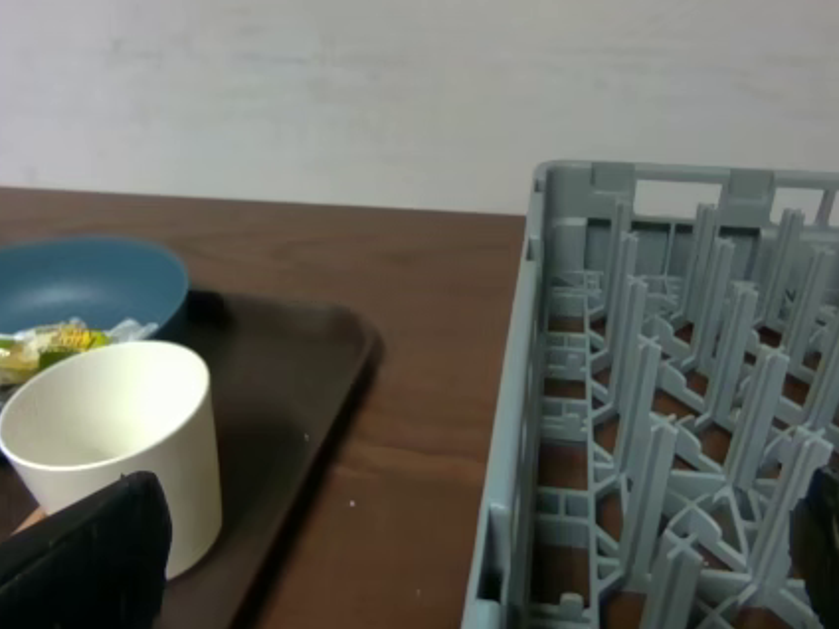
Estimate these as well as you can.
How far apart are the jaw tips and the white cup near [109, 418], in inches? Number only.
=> 9.5
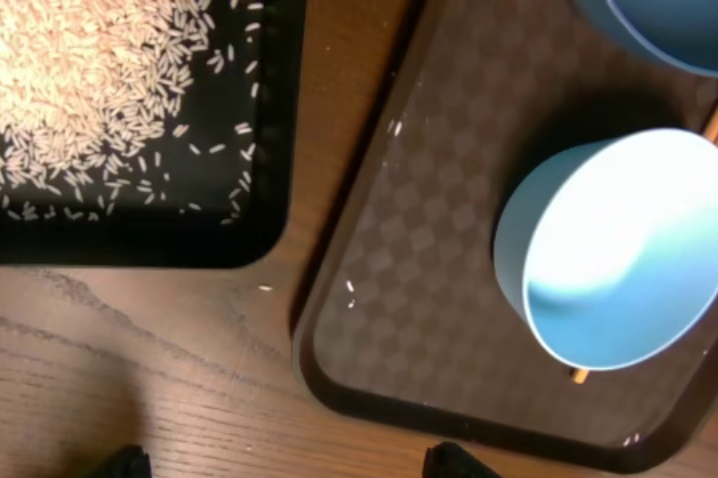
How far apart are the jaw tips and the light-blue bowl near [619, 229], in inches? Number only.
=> 10.9
